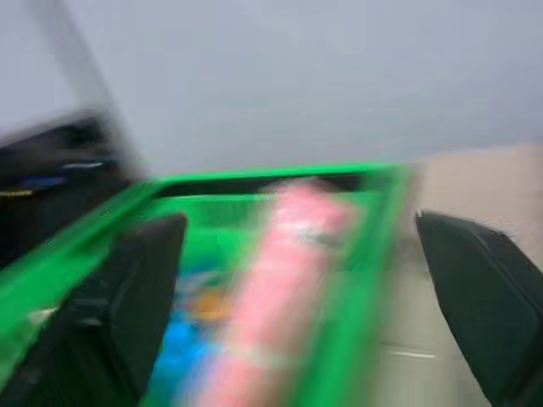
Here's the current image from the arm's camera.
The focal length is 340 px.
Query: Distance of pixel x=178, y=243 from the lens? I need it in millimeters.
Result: Pixel x=178, y=243 sits about 96 mm away.
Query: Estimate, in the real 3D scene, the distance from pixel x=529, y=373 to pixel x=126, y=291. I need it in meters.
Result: approx 0.08 m
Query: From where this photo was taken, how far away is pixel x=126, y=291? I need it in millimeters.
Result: About 62 mm.
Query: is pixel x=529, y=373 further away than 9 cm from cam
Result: no
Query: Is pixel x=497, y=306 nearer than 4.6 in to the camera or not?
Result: yes
